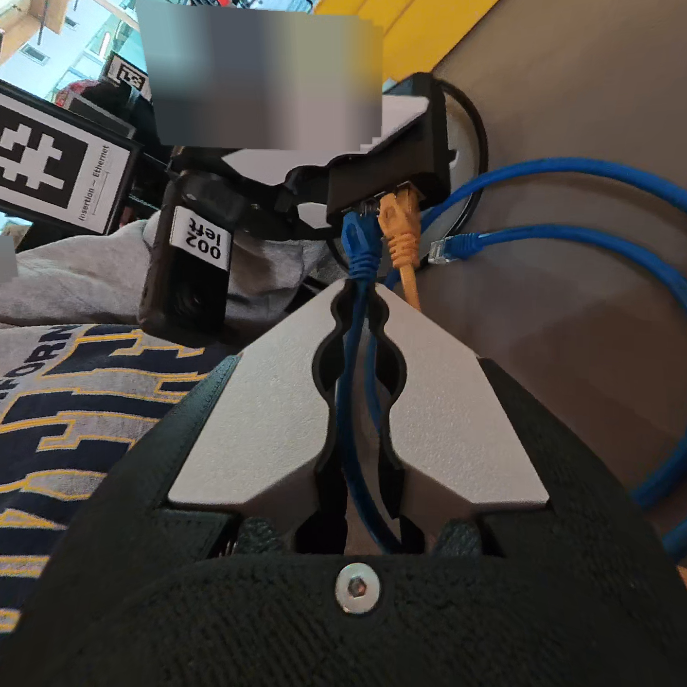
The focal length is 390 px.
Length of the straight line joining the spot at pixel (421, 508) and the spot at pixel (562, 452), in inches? 1.1 inches
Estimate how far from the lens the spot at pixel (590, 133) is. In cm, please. 18.3 centimetres
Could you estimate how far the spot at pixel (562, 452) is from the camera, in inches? 2.8 inches
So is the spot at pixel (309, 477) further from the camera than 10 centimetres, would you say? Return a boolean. False
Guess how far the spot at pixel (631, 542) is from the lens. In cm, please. 5.9 centimetres
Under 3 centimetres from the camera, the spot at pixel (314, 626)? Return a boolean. False
